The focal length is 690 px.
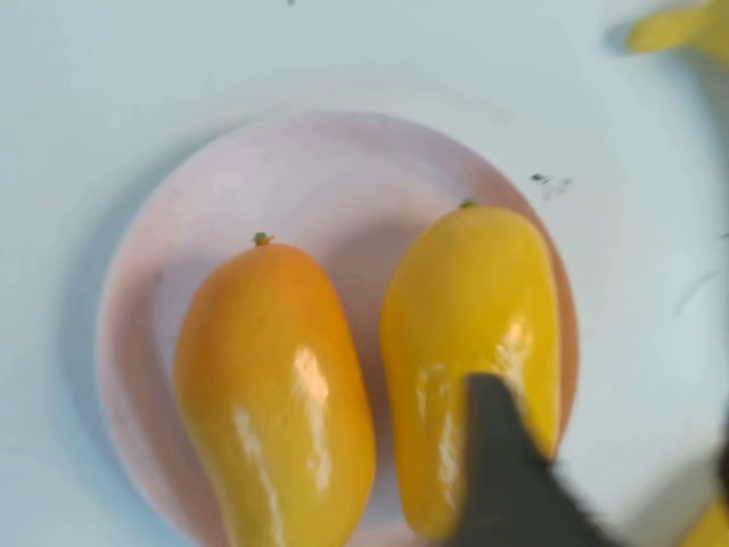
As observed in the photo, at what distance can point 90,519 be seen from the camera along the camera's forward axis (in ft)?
0.931

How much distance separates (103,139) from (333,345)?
0.137 meters

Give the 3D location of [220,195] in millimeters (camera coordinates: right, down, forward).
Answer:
(-55, -37, 272)

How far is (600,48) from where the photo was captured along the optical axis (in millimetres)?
288

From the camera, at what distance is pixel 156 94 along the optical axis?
0.282 metres

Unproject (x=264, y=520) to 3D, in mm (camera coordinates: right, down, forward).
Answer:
(-30, 73, 220)

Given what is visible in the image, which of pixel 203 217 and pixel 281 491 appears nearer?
pixel 281 491

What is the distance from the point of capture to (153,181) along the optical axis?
28.0 centimetres

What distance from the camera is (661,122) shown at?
28.8 centimetres

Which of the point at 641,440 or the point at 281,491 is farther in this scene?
the point at 641,440

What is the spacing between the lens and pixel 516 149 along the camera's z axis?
28.5 centimetres

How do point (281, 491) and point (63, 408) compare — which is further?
point (63, 408)

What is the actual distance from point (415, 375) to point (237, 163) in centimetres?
11.3

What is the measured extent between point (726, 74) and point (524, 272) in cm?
14.8

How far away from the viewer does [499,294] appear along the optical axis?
212 millimetres

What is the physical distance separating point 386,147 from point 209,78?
0.256 ft

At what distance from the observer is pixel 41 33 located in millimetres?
281

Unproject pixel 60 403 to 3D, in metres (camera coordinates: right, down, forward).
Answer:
(-0.122, 0.047, 0.284)

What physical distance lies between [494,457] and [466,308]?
12.8 centimetres

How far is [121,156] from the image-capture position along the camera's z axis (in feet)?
0.927

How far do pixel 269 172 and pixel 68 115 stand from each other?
0.281 feet
